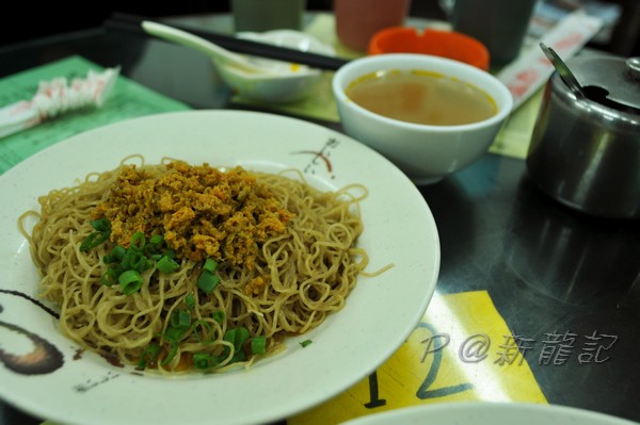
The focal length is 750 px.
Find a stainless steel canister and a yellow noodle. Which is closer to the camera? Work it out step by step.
Stainless steel canister: pixel (591, 137), depth ≈ 46.9 cm
Yellow noodle: pixel (148, 310), depth ≈ 41.5 cm
Comparison: 41.5 < 46.9
Answer: yellow noodle
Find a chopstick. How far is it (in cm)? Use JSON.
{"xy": [232, 43], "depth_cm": 58.6}
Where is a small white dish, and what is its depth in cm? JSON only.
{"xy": [283, 71], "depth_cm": 61.2}
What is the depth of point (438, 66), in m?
0.543
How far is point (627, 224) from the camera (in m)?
0.504
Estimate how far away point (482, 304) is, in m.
0.453
